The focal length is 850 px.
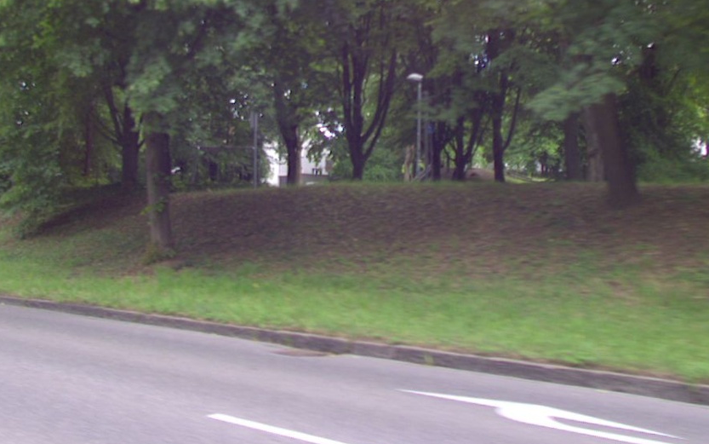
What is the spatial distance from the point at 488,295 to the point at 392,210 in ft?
17.9

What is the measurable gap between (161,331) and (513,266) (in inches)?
214

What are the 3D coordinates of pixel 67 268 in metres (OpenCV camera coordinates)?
(-6.48, 1.01, 18.98)

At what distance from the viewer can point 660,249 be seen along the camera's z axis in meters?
12.7

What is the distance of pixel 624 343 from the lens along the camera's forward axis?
28.2ft

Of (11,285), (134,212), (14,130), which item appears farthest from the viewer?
(134,212)

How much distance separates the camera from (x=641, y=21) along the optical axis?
11.0 metres

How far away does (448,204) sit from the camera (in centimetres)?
1705

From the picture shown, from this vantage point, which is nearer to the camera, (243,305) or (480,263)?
(243,305)

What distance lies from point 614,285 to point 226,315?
5.32 meters

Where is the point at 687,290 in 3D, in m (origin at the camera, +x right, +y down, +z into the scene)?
(4.24, 0.84, 11.04)

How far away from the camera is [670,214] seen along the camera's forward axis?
1366 cm

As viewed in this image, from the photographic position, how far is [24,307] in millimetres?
14256

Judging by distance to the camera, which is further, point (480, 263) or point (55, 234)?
point (55, 234)

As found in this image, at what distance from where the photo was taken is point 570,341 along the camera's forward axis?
28.4 ft

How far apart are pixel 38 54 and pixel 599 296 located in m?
13.2

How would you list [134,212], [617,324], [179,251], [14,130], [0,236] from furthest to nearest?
1. [0,236]
2. [134,212]
3. [14,130]
4. [179,251]
5. [617,324]

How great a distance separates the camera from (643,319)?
33.6 ft

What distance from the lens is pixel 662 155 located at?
3574cm

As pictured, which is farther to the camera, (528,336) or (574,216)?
(574,216)

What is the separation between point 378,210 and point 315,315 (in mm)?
6740

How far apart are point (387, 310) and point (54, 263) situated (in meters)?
11.3

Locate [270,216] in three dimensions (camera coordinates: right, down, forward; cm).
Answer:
(-194, -11, 1946)
